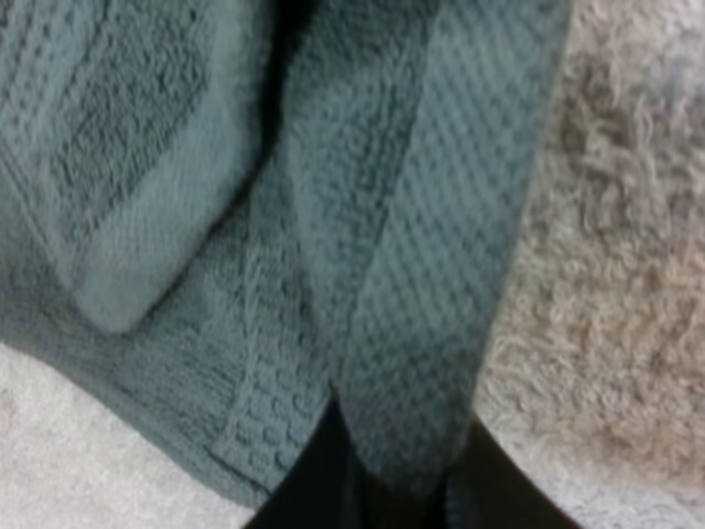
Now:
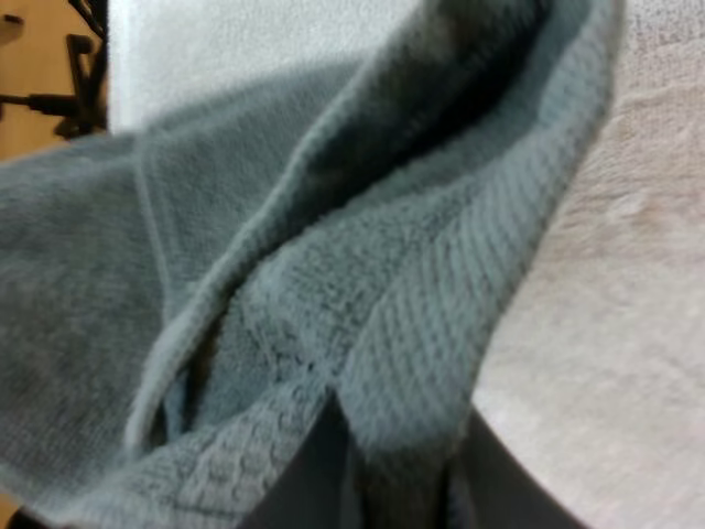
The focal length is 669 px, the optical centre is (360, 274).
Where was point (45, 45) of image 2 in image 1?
out of view
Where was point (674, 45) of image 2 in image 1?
out of view
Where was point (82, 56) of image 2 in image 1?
out of view
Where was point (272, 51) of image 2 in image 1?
out of view
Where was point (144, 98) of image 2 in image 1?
out of view
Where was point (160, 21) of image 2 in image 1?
out of view
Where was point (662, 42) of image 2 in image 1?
out of view
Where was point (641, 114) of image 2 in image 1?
out of view
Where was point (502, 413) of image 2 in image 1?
[36, 387]
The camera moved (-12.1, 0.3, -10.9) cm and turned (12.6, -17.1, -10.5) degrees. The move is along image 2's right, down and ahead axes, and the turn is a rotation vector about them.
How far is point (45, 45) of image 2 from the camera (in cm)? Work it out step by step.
In image 1: out of view, so can't triangulate
Depth by eye ≈ 190.7 cm
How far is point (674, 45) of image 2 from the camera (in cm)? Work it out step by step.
In image 1: out of view, so can't triangulate
Depth by eye ≈ 27.4 cm
